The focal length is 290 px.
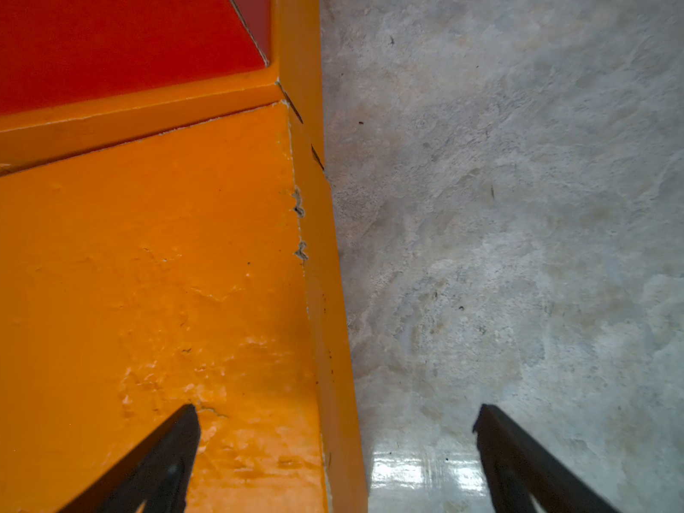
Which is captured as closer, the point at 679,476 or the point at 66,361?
the point at 66,361

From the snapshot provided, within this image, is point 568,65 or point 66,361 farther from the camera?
point 568,65

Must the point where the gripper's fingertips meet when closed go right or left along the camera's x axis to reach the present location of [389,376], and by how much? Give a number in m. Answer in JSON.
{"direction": "right", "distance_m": 0.040}

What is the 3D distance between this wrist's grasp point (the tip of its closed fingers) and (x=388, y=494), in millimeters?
200

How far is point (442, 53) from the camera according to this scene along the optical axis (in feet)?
0.941

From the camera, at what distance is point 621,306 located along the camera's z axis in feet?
0.773

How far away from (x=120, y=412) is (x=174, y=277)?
0.243 ft

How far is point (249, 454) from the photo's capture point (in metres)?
0.151

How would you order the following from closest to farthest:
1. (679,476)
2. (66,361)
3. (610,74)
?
(66,361) < (679,476) < (610,74)

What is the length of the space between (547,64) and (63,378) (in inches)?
17.30

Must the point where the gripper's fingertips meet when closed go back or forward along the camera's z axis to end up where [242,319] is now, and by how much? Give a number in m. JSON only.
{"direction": "forward", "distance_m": 0.062}

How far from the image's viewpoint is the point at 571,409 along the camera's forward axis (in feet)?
0.753

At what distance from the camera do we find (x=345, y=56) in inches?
11.79

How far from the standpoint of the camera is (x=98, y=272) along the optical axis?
0.170 meters

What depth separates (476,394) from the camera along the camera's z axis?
0.787ft

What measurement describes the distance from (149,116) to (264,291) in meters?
0.117

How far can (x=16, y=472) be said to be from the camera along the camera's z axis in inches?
6.46

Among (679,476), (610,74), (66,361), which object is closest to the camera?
(66,361)

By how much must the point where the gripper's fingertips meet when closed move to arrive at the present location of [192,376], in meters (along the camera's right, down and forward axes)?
(-0.083, 0.010, 0.062)

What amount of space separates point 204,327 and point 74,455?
99 millimetres

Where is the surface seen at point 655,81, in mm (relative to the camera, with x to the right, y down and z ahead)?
(285, -148, 259)

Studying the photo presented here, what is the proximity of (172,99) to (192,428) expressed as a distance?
0.505 feet

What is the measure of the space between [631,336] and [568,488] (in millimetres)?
254

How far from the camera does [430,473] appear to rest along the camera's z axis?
9.35 inches

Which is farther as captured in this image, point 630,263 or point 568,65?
point 568,65

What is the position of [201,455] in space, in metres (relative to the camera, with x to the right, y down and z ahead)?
(-0.074, 0.098, 0.153)

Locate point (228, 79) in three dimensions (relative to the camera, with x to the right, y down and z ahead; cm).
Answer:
(-6.0, -8.7, 15.2)
